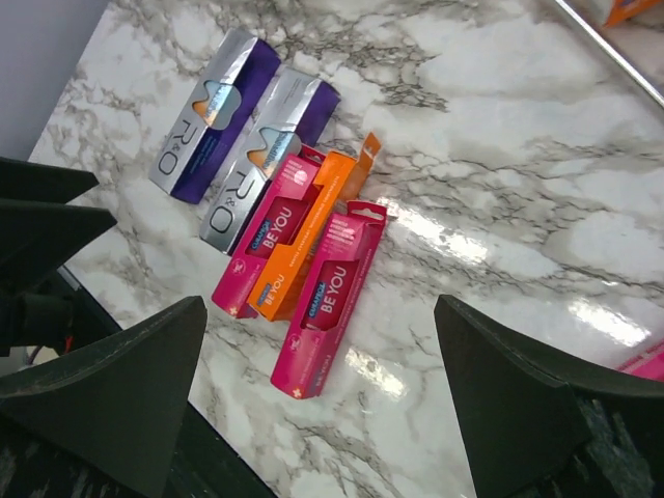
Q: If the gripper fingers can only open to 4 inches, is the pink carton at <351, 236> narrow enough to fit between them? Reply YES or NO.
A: YES.
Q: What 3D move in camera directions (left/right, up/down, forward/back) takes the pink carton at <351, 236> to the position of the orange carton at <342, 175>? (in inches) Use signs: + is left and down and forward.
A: 0.3, -2.0, 0.3
